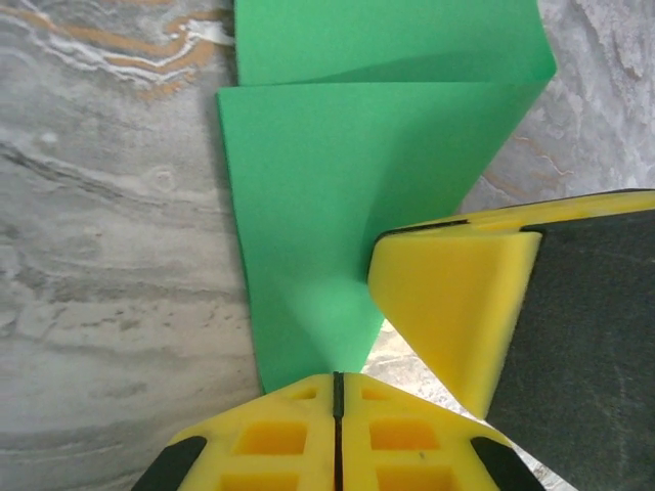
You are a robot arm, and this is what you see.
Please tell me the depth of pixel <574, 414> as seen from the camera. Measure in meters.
0.065
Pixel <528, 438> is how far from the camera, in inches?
2.7
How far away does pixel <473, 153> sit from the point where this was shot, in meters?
0.109
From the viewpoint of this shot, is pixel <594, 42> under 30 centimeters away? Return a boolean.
True
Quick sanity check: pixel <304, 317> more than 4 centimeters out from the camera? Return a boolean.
True
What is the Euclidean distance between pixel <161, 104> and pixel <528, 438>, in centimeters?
8.5
